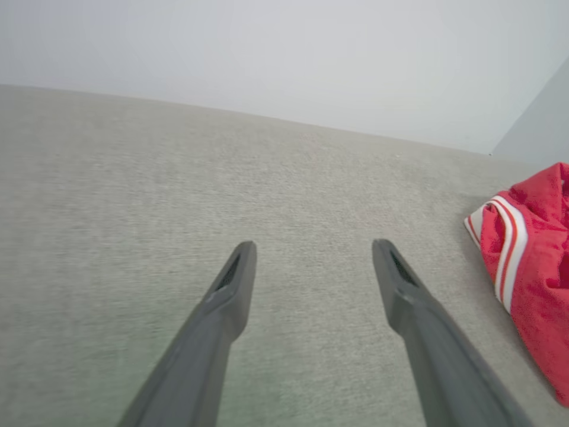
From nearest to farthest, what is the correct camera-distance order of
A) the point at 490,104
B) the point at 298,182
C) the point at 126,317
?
the point at 126,317 → the point at 298,182 → the point at 490,104

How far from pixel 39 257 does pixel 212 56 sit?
0.340 metres

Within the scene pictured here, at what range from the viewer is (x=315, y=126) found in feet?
1.147

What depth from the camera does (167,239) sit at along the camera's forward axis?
19.4 centimetres

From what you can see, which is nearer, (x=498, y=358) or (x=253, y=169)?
(x=498, y=358)

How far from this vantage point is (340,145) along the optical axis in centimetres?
33.0

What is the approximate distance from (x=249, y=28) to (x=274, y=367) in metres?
0.409

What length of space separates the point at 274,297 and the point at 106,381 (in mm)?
88

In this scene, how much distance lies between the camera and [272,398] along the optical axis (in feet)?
0.481

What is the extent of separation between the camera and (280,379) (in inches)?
5.99

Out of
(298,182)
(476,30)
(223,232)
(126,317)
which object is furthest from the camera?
(476,30)

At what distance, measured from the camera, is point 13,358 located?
13.9 cm

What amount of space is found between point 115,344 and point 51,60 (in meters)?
0.401

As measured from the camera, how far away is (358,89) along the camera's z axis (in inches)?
19.24

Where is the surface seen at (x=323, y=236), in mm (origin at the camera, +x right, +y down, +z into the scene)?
(29, 18, 220)

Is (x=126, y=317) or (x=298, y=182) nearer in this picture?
(x=126, y=317)

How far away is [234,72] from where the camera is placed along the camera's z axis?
431 mm

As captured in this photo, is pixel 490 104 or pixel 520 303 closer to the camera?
pixel 520 303

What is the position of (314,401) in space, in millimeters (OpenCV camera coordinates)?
(15, 95, 148)

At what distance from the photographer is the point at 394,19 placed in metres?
0.418

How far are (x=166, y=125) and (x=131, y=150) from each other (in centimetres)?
4.9

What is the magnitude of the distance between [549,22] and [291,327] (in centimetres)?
70.4

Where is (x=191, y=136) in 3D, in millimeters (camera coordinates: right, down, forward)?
(-85, -71, 278)
